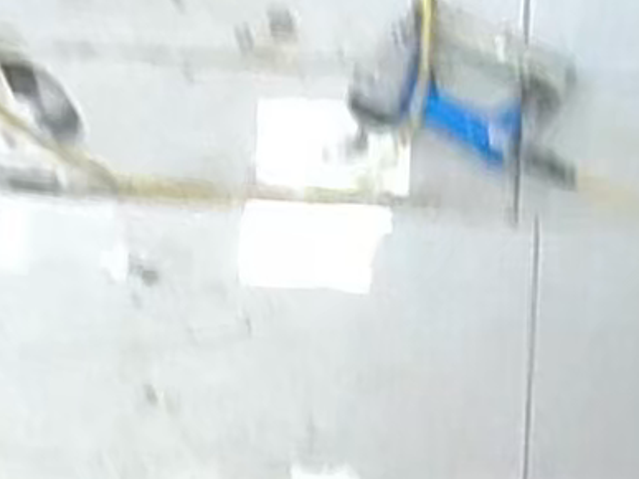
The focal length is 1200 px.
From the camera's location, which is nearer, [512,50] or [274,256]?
[274,256]

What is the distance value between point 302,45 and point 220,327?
389 mm

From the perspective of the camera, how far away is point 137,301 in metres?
1.203

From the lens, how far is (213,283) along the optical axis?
119.7 cm

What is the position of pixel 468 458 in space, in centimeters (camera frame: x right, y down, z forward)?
(14.7, 21.5, 118.3)

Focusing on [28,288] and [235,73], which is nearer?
[28,288]

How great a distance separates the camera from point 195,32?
1420mm

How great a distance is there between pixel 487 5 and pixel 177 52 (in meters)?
0.370

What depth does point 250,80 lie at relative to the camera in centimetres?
141.8

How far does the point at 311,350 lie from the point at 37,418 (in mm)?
280

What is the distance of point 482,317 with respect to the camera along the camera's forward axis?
1.173m

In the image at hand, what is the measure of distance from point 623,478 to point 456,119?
0.438 metres

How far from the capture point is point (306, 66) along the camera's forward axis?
1.413 meters

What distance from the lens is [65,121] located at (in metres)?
1.428

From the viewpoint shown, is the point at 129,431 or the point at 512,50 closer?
the point at 129,431

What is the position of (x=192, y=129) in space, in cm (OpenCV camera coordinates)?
(-15.0, -13.0, 142.2)

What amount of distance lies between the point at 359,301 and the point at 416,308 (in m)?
0.057

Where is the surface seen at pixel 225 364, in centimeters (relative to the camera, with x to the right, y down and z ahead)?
(-9.3, 12.4, 120.7)

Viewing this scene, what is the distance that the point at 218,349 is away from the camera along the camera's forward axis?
120.2cm

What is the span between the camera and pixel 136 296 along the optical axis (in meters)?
1.203

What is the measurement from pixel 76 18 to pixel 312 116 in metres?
0.300
